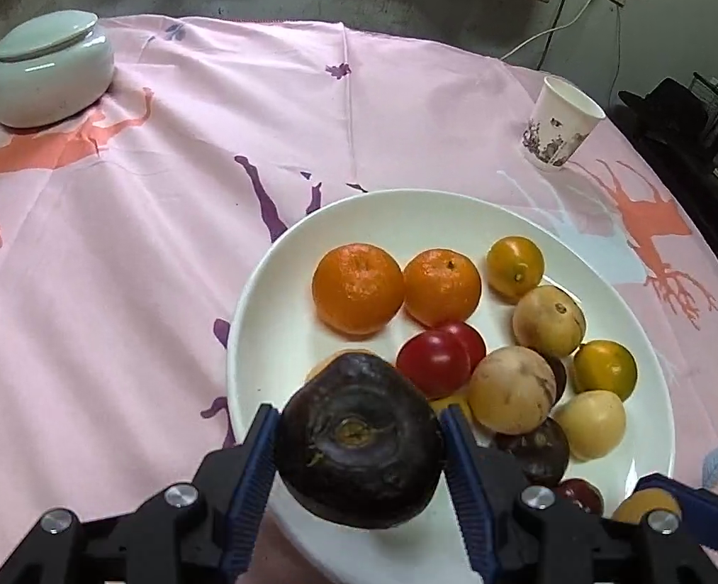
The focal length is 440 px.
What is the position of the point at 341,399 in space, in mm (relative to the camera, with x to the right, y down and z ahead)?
(-5, 28, 112)

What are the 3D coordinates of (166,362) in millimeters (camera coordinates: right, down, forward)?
(-97, 35, 202)

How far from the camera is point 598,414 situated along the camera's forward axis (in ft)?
0.631

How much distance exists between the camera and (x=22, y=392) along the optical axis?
0.169m

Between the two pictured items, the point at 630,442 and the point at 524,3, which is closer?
the point at 630,442

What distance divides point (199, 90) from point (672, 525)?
1.456 feet

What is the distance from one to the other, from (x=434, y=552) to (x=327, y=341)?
0.118m

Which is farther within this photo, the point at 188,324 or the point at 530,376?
the point at 188,324

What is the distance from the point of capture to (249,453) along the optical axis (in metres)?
0.095

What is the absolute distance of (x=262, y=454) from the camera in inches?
3.88

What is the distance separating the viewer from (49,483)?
14.8cm

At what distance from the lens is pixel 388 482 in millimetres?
100

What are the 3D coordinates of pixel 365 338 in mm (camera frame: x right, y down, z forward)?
(3, 25, 233)

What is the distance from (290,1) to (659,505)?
1100 millimetres

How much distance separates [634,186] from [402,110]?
0.285 m

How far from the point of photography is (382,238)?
10.52 inches

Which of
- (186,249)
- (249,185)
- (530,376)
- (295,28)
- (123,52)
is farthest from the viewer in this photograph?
(295,28)

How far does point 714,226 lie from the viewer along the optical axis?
0.799 meters

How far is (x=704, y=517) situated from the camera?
9.9cm

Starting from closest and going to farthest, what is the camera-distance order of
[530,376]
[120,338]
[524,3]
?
[530,376] → [120,338] → [524,3]

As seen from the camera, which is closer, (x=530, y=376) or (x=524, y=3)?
(x=530, y=376)

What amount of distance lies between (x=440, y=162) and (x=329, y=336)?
220 mm

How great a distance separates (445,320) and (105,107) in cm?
35.5
